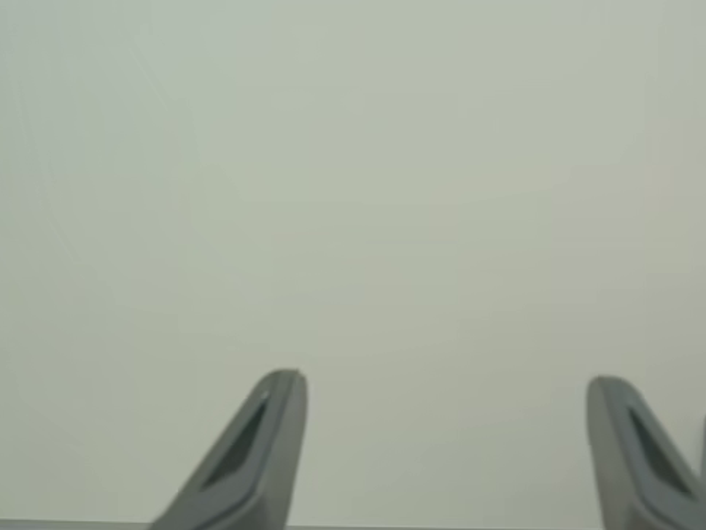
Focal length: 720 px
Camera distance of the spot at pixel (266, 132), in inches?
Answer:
27.8 in
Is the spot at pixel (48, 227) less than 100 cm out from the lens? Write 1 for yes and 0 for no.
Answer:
1
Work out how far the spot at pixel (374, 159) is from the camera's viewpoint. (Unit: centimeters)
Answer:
69.1 cm
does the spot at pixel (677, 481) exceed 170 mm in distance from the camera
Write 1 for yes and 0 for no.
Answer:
0
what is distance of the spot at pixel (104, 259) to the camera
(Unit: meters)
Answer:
0.780 m
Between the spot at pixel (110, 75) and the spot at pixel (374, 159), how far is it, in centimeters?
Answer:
25.6 cm
